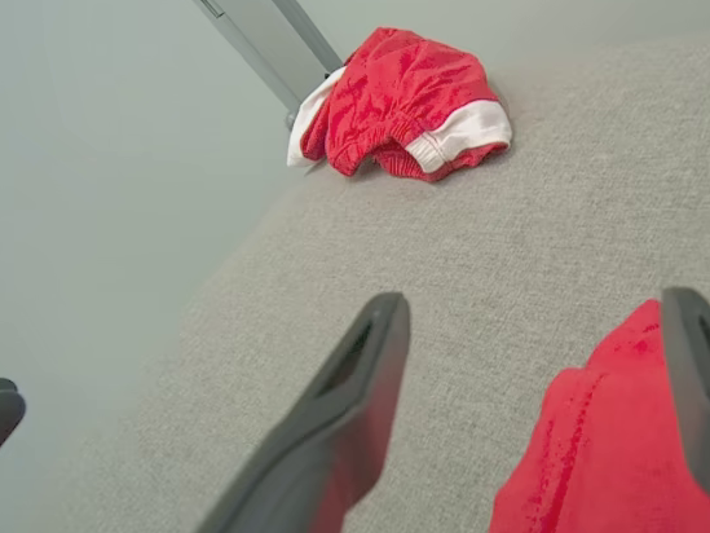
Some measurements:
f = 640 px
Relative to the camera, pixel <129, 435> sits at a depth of 44 centimeters.
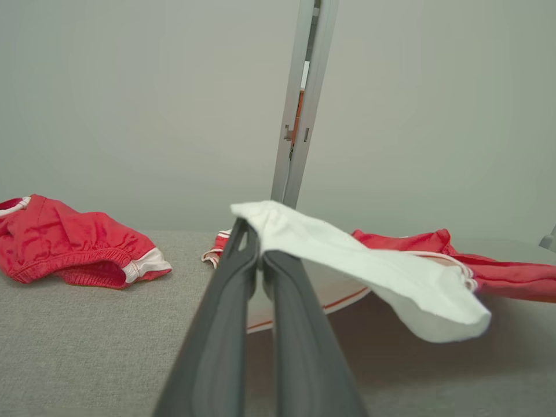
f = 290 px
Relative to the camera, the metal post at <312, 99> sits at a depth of 67 centimeters.
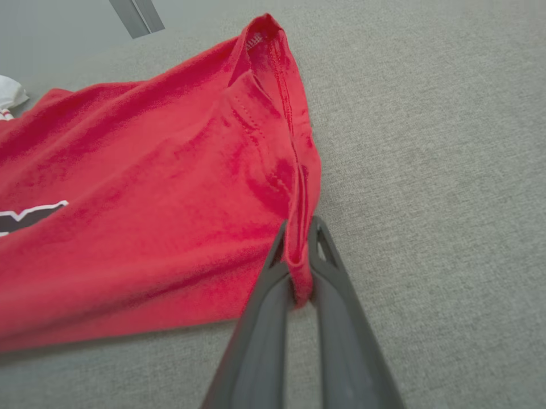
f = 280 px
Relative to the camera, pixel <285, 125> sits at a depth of 16 centimeters.
